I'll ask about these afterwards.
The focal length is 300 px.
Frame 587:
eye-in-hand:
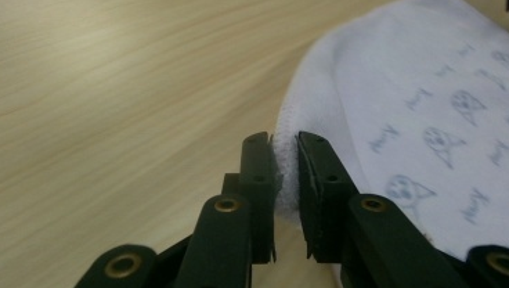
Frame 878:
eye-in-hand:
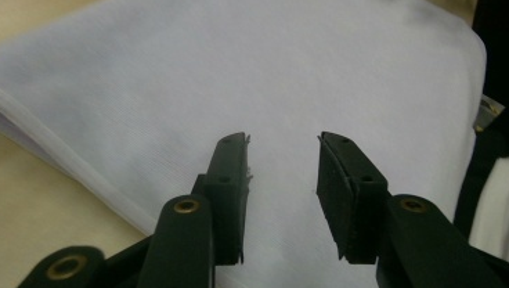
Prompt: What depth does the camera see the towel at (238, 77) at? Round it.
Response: 20 centimetres

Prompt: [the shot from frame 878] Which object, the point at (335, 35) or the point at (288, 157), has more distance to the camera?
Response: the point at (335, 35)

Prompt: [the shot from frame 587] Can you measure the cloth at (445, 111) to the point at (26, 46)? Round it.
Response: 28 centimetres

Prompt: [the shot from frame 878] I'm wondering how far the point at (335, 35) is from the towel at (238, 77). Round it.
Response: 11 centimetres

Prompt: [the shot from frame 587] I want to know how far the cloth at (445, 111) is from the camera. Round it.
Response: 21 centimetres

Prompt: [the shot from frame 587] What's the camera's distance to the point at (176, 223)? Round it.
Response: 14 centimetres

